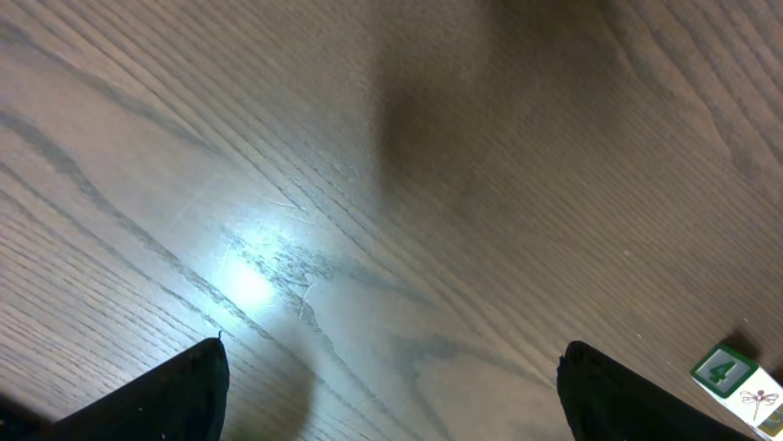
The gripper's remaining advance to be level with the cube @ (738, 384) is 10.2 centimeters.
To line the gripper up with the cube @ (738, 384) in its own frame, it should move 21.0 centimeters to the right and 12.3 centimeters down.
